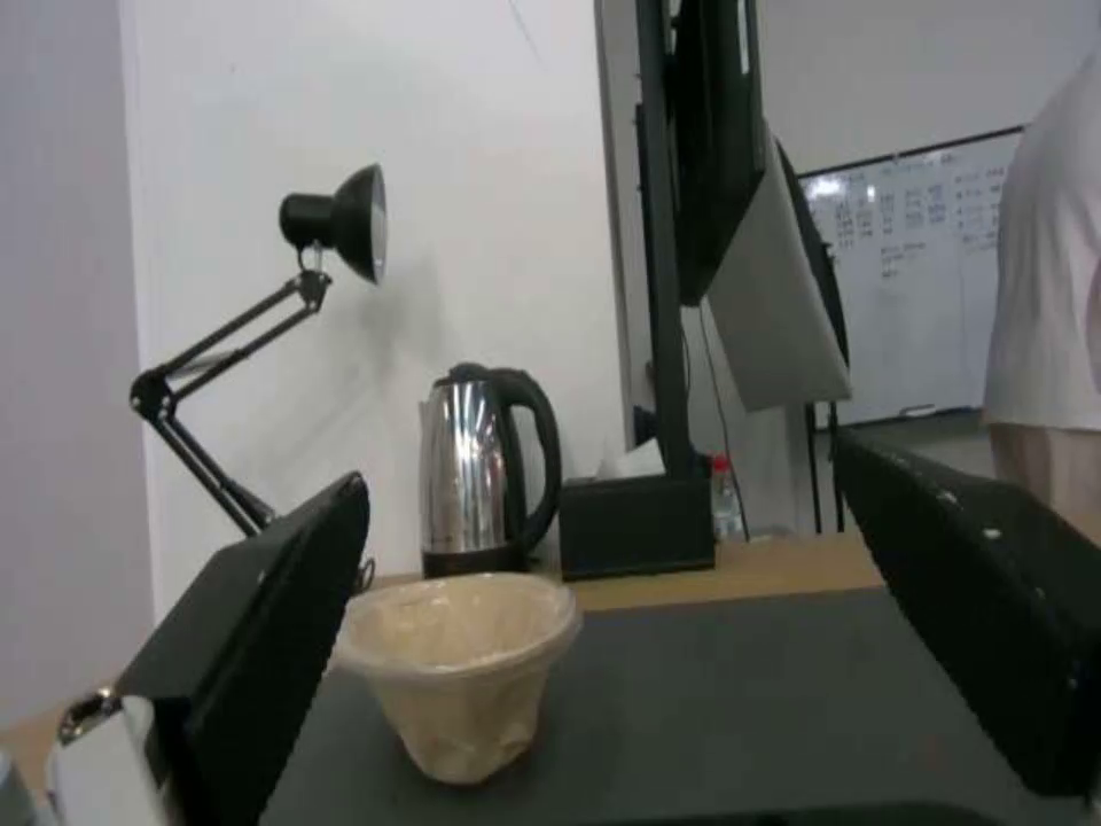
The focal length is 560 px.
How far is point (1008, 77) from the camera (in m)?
2.442
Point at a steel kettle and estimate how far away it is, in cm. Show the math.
Location: (479, 526)
Edge pixels: (420, 470), (561, 470)
Apparent size = 561 - 420 = 141 px
True size ≈ 19.7 cm
Distance = focal length · true size / apparent size = 560 · 19.7 / 141 = 78.2 cm
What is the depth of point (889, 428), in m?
2.584
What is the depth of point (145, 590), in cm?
99.8
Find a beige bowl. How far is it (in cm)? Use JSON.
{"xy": [476, 695], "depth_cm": 28.6}
